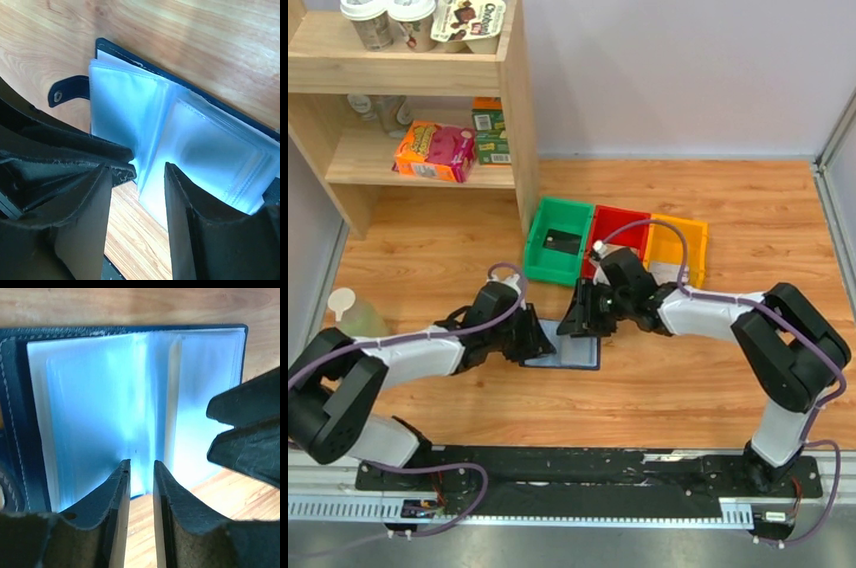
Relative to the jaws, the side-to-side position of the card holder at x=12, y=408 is 5.0 centimetres left.
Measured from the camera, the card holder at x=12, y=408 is 10.2 centimetres away.
